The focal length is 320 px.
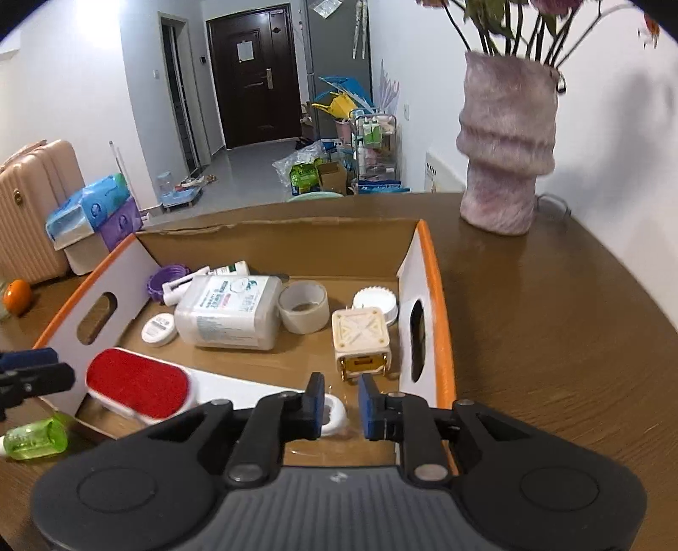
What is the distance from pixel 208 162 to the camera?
11.606 feet

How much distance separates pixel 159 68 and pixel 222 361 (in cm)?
338.4

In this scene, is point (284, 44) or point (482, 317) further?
point (284, 44)

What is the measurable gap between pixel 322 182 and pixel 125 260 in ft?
6.585

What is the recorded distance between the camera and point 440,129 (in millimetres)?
1049

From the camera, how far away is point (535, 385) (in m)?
0.213

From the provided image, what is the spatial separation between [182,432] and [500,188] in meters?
0.406

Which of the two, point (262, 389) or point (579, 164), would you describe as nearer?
point (262, 389)

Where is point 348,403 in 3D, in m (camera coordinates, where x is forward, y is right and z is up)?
(0.219, 0.006, -0.070)

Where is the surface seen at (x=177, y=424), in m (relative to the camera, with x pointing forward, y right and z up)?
(0.073, -0.044, -0.032)

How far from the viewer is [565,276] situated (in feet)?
1.013

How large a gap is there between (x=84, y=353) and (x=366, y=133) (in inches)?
69.44

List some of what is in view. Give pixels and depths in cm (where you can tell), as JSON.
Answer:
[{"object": "fuzzy pink vase", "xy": [506, 148], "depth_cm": 29.5}, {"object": "small round tin", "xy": [158, 331], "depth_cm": 27.1}, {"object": "wooden table", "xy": [551, 339], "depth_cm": 24.5}, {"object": "green bottle", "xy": [36, 438]}, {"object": "cream plug adapter", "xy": [360, 339], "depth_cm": 21.9}, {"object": "big white bottle", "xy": [231, 311], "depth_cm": 23.5}]

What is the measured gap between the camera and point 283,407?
88mm

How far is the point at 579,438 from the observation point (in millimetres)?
171

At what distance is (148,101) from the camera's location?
6.493 ft

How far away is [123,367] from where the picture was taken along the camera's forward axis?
0.210 metres
